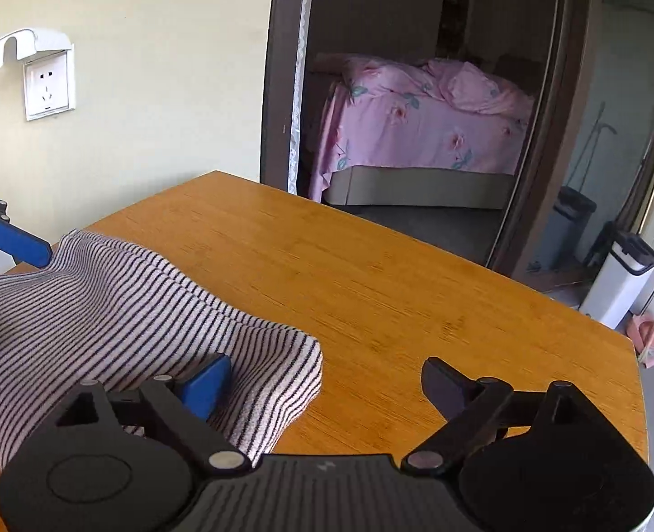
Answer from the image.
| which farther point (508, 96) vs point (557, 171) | Point (508, 96) |
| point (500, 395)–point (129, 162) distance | 53.7 cm |
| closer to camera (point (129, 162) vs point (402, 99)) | Point (129, 162) |
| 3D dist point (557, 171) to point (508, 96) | 62.0 cm |
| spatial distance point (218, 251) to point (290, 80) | 36.6 cm |
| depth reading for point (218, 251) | 33.1 cm |
